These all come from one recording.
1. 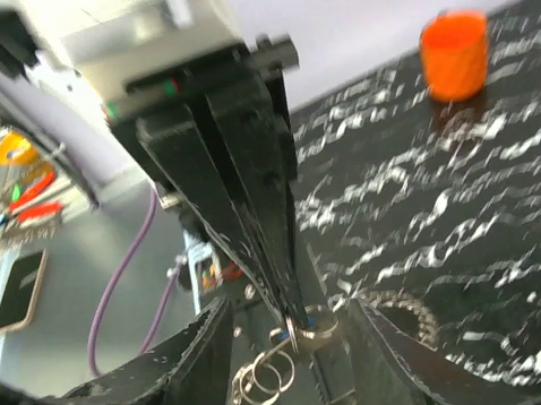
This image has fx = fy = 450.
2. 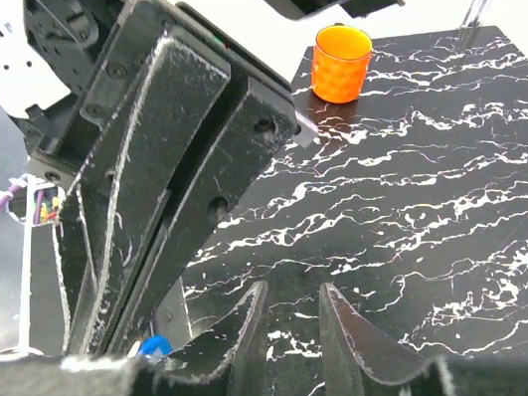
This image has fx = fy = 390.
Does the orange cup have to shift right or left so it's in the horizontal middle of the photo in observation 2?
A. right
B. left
B.
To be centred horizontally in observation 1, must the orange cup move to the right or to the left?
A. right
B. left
B.
